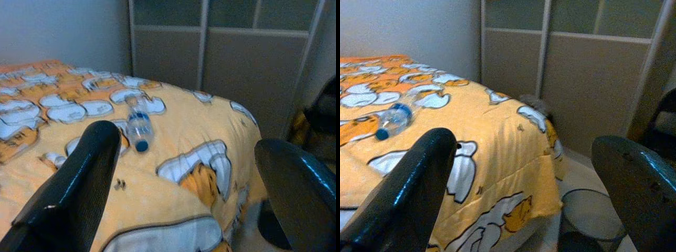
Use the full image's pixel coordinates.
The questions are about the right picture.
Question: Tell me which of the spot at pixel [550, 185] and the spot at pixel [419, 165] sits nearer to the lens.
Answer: The spot at pixel [419, 165].

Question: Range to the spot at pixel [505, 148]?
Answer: 593 mm.

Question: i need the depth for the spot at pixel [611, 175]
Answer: 87 mm.

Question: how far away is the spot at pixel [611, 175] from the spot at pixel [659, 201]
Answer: 24 mm.

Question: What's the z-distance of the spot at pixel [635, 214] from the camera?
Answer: 75 mm.

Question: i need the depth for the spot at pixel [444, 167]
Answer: 87 mm.

